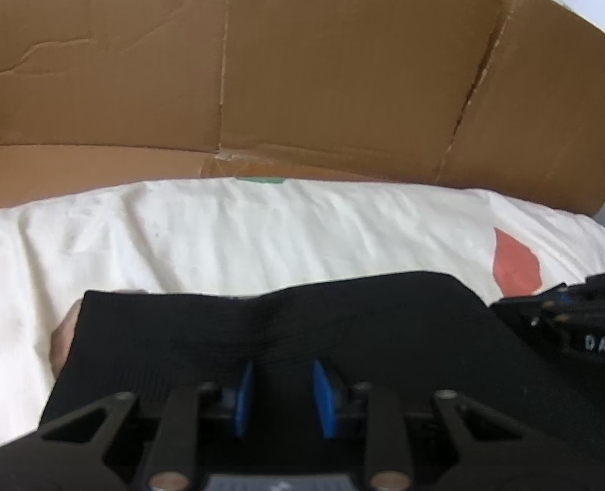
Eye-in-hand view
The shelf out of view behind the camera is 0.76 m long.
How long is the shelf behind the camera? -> The shelf behind the camera is 0.76 m long.
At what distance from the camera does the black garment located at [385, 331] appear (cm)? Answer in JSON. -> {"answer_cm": 15.9}
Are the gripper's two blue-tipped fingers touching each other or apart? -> The two blue-tipped fingers are apart, with a gap between them.
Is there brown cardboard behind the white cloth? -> Yes, there is.
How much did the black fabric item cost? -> The photo doesn't show a price, so I can't tell what it cost.
